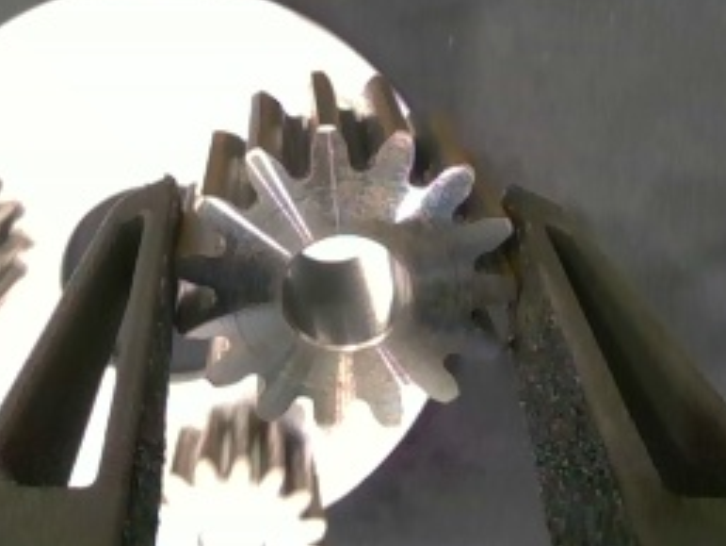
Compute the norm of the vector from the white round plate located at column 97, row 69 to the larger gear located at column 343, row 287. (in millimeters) 112mm
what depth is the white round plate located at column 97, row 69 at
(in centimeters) 19.7cm
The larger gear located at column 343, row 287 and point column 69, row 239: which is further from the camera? Point column 69, row 239
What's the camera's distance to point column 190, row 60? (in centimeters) 19.9cm
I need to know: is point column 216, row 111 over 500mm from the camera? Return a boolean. False
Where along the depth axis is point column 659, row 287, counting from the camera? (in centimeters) 23.5cm
